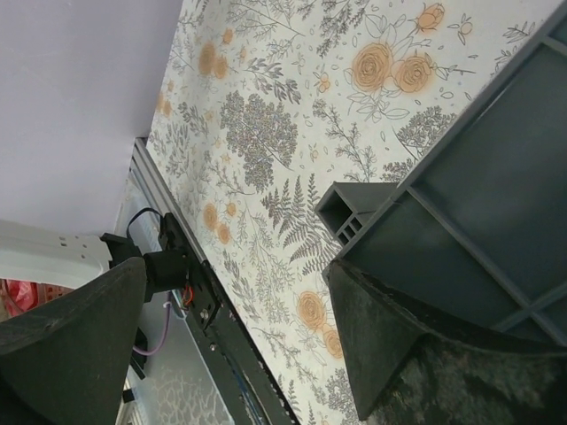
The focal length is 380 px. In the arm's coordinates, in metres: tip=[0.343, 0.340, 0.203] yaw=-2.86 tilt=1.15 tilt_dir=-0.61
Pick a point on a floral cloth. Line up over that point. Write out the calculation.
Floral cloth: at (317, 88)
Where the gripper would land: (474, 228)
Error right in the picture ≈ -0.146 m
Error up in the picture ≈ 0.124 m
Picture right, in the arm's axes = (cos(yaw), sin(yaw)) = (cos(-2.86), sin(-2.86)) = (-0.961, -0.278)
Picture up, in the arm's axes = (-sin(yaw), cos(yaw)) = (0.278, -0.961)
Move = error right × picture right + error up × picture up = -0.146 × (-0.961, -0.278) + 0.124 × (0.278, -0.961) = (0.175, -0.079) m
New position = tip + move = (0.343, 0.340) + (0.175, -0.079) = (0.518, 0.261) m
Distance to move = √(0.175² + (-0.079)²) = 0.192 m
Lined up before moving (within 0.02 m)? 0.192 ≥ 0.02, so no
